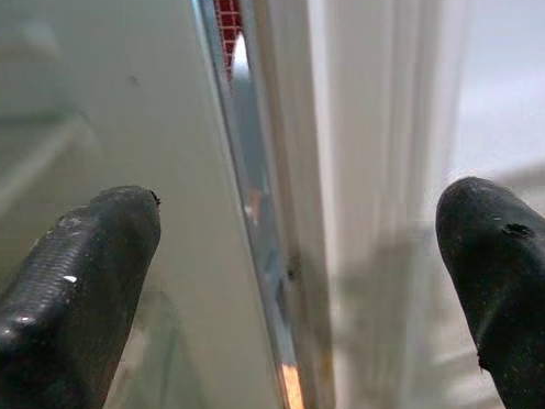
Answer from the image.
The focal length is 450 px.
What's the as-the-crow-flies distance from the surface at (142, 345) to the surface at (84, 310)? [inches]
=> 12.0 inches
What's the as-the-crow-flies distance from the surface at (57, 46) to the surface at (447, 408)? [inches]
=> 16.6 inches
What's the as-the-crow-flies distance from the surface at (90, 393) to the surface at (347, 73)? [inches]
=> 7.9 inches
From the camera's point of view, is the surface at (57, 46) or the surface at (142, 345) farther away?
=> The surface at (142, 345)
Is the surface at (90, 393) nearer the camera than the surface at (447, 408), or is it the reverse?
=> The surface at (90, 393)
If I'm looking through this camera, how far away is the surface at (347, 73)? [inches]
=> 9.1 inches
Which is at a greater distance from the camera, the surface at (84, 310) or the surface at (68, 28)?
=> The surface at (68, 28)
